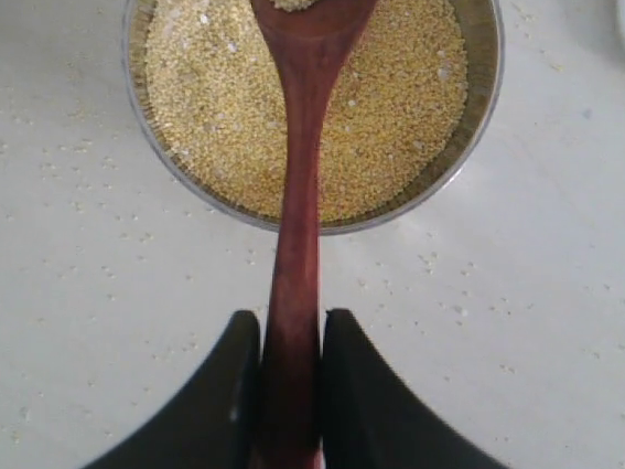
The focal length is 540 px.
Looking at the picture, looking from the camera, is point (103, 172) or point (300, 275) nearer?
point (300, 275)

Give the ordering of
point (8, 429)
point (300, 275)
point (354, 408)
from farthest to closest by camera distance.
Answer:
1. point (8, 429)
2. point (300, 275)
3. point (354, 408)

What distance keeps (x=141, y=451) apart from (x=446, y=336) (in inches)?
8.23

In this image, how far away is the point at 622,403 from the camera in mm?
259

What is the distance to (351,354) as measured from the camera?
0.097 m

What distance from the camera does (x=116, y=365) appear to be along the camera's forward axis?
0.835 feet

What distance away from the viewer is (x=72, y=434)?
0.253 metres

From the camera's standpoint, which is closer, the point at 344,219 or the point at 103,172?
the point at 344,219

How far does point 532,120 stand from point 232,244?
0.155 meters

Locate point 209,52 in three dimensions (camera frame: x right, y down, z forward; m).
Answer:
(-0.041, -0.073, 0.213)

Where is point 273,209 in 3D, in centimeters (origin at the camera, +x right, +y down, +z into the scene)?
(-1.5, -1.0, 21.1)

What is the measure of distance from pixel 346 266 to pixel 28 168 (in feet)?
0.522

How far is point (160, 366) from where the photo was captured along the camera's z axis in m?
0.255

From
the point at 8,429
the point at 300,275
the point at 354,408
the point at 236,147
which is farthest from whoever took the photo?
the point at 8,429

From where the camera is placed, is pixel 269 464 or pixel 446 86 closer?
pixel 269 464

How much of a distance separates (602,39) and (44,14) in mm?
270

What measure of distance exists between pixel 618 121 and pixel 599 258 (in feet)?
0.215

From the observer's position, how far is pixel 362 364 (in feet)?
0.307

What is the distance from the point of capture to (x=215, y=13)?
21.3 centimetres

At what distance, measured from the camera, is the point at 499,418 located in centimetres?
25.8

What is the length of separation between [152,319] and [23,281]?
6.3 cm

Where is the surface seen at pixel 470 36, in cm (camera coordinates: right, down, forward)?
(6.1, -7.7, 21.2)

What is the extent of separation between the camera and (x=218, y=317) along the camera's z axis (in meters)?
0.256
